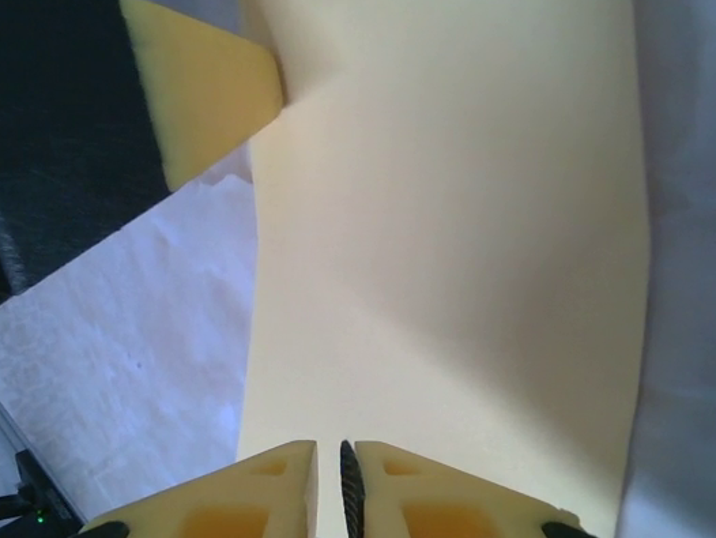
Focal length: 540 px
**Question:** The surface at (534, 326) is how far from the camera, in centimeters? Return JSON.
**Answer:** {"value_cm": 9.8}

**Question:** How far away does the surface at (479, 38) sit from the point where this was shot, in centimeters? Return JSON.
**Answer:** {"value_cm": 9.1}

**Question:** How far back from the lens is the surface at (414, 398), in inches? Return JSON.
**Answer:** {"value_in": 4.8}

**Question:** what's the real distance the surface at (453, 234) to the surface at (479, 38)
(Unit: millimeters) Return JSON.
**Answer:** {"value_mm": 35}

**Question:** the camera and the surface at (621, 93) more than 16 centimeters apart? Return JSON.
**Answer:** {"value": false}

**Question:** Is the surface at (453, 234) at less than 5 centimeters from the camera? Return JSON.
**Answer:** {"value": false}

